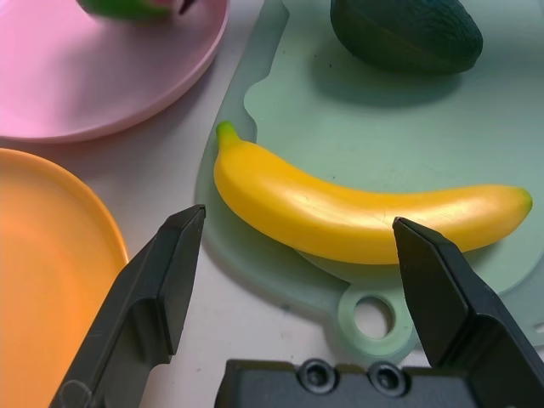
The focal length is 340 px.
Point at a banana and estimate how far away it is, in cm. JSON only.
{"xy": [357, 212], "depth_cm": 14.5}
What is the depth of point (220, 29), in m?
0.202
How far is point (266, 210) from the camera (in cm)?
14.8
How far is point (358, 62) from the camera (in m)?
0.218
